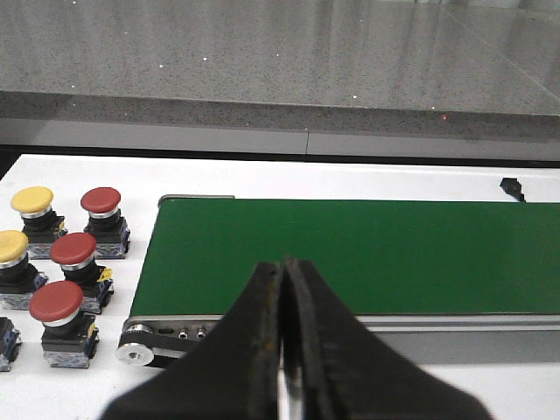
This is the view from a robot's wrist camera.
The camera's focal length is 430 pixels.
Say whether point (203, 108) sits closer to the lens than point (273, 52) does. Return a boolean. true
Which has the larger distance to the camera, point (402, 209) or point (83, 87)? point (83, 87)
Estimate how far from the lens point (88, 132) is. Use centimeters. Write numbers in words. sixty-one centimetres
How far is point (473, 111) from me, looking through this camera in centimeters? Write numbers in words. sixty-one centimetres
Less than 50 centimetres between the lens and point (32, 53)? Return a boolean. false
